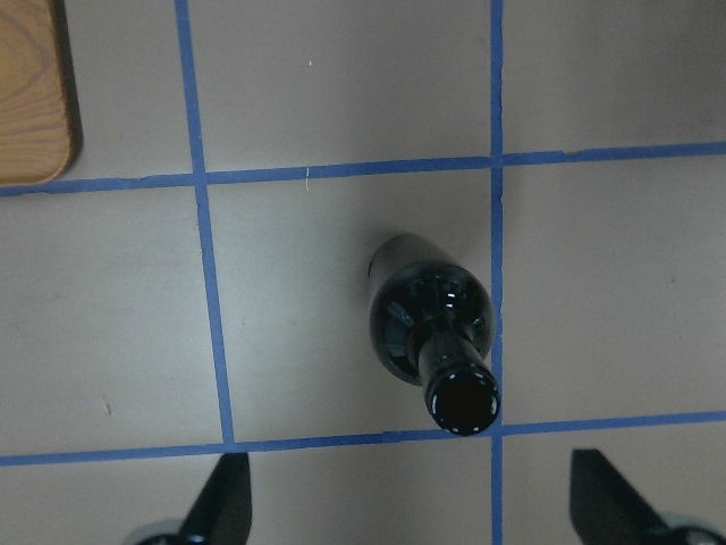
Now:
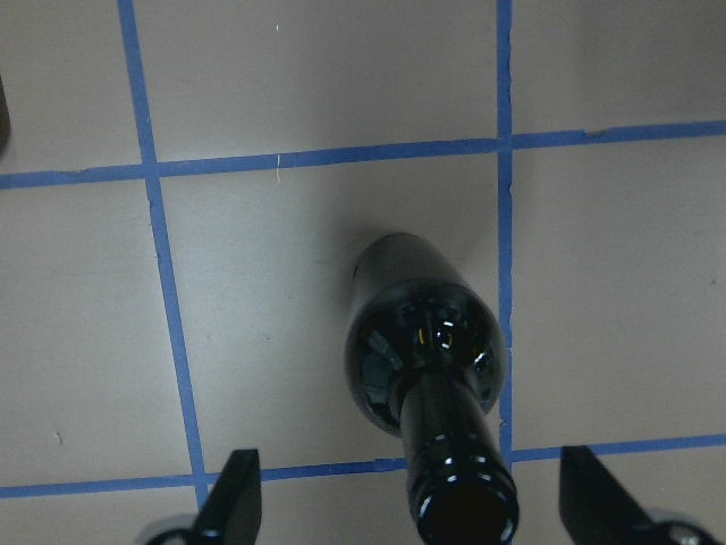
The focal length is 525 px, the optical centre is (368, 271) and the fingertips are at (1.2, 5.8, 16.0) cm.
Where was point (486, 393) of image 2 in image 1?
[479, 349]
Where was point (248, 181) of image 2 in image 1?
[282, 189]
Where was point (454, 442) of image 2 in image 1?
[455, 358]
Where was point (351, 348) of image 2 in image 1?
[374, 317]
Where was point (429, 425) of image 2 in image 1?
[438, 352]
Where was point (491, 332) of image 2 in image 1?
[485, 306]
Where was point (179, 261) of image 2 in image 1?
[220, 256]
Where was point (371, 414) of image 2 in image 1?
[392, 367]
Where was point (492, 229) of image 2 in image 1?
[486, 233]
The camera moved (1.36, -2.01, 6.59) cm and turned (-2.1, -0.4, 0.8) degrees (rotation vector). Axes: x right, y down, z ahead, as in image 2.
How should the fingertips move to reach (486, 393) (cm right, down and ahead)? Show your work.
In image 1: (479, 349)
Lens distortion: small
Without the rotation = (479, 349) rotated by (2.1, 0.4, -0.8) degrees = (483, 328)
Parallax in y = 328 - 393 = -65 px
Pixels from centre = 328 - 271 = 57 px
Depth = (focal length · move down - pixels from centre · move ahead) / parallax = (525 · (-2.01) - 57 · 6.59) / (-65) = (-1055.25 - 375.63) / (-65) = -1430.88 / (-65) = 22.0 cm
Right of the camera = (x - centre x) · depth / focal length = (486 - 368) · 22.0 / 525 = 4.9 cm
Down from the camera = (y - centre y) · depth / focal length = (393 - 271) · 22.0 / 525 = 5.1 cm
Offset = (right, down, depth) - fingertips = (4.9, 5.1, 22.0) - (1.2, 5.8, 16.0) = (3.7, -0.7, 6.0) cm
Would closing now pinch that exact spot? no
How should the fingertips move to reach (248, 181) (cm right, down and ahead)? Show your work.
In image 1: (282, 189)
Lens distortion: small
Without the rotation = (282, 189) rotated by (2.1, 0.4, -0.8) degrees = (284, 170)
Parallax in x = 284 - 248 = 36 px
Pixels from centre = 284 - 368 = -84 px
Depth = (focal length · move right - pixels from centre · move ahead) / parallax = (525 · 1.36 - (-84) · 6.59) / 36 = (714 - (-553.56)) / 36 = 1267.56 / 36 = 35.2 cm
Right of the camera = (x - centre x) · depth / focal length = (248 - 368) · 35.2 / 525 = -8.0 cm
Down from the camera = (y - centre y) · depth / focal length = (181 - 271) · 35.2 / 525 = -6.0 cm
Offset = (right, down, depth) - fingertips = (-8.0, -6.0, 35.2) - (1.2, 5.8, 16.0) = (-9.2, -11.8, 19.2) cm
Would closing now pinch that exact spot? no
